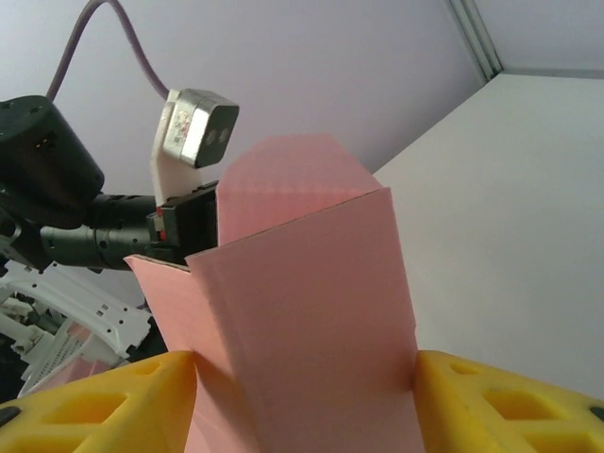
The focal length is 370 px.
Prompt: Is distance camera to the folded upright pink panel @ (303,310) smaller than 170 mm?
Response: Yes

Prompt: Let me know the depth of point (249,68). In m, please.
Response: It's about 0.718 m away.

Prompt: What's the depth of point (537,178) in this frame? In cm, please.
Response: Point (537,178) sits about 46.5 cm away.

